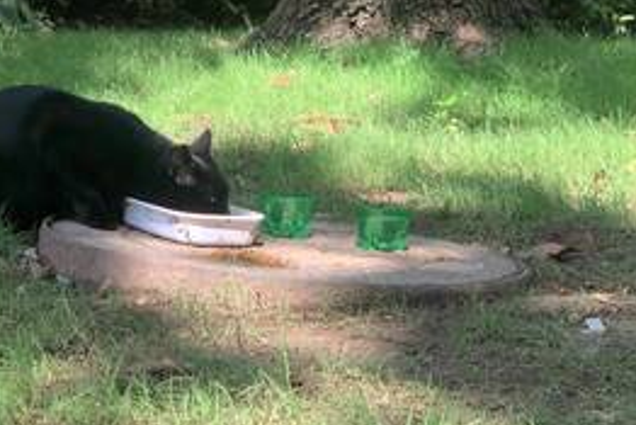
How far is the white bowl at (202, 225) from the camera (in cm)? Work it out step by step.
Endpoints: (123, 219), (260, 229)
True size ≈ 35.0 cm
Size in pixels = √((260 - 123)² + (229 - 219)²) = 137 px
Focal length ≈ 1400 px
Distance from the camera = focal length × true size / size in pixels = 1400 × 35.0 / 137 = 357.7 cm
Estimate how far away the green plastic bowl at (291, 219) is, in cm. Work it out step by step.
Endpoints: (264, 216), (313, 216)
True size ≈ 13.4 cm
Size in pixels = 313 - 264 = 49 px
Distance from the camera = focal length × true size / size in pixels = 1400 × 13.4 / 49 = 382.9 cm
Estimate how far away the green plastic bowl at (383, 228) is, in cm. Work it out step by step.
Endpoints: (356, 228), (409, 228)
True size ≈ 13.6 cm
Size in pixels = 409 - 356 = 53 px
Distance from the camera = focal length × true size / size in pixels = 1400 × 13.6 / 53 = 359.2 cm
